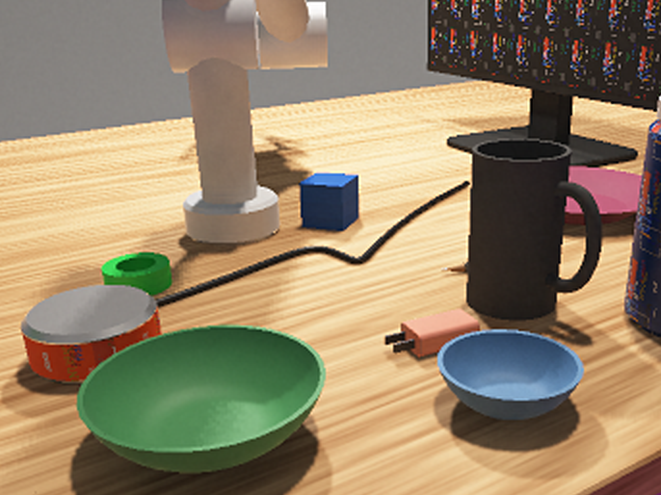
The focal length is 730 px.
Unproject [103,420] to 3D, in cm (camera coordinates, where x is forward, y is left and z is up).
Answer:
(37.5, 11.9, -9.1)

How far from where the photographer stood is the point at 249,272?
2.000ft

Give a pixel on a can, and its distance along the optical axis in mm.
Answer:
(85, 330), 445 mm

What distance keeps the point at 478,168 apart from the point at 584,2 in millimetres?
481

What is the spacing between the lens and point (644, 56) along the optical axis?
2.628 ft

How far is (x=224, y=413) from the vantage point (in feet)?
1.33

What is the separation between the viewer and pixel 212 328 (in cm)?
44.0

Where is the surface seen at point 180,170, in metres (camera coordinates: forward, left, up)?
(0.962, 0.196, 0.099)

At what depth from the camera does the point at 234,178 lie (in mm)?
679

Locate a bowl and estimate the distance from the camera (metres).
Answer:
(203, 395), 0.425 metres

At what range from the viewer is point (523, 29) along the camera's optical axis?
3.185 feet

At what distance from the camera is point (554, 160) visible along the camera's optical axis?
1.556 feet

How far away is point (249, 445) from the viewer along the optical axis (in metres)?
0.33

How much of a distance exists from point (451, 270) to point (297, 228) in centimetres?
18.8

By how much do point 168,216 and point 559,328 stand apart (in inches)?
17.34

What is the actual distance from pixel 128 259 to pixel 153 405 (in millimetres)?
221
